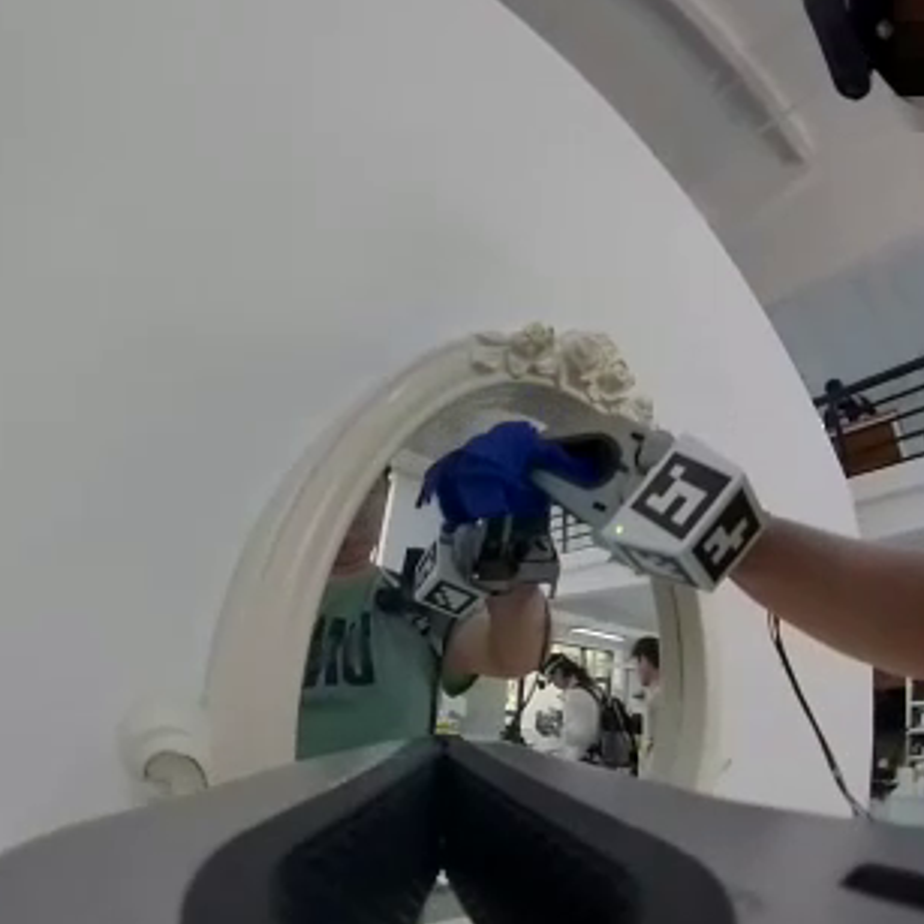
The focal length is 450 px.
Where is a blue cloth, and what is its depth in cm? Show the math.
Pixel: (480, 477)
Endpoints: (444, 523), (552, 445)
Size in the image = sqrt((552 - 444)**2 + (523 - 445)**2) = 133 px
Real size ~ 12.0 cm
Distance from the camera = focal length * real size / size in the image = 450 * 12.0 / 133 = 40.6 cm
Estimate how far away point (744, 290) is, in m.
1.161
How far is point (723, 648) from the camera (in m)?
0.536
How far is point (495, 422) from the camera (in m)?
0.439
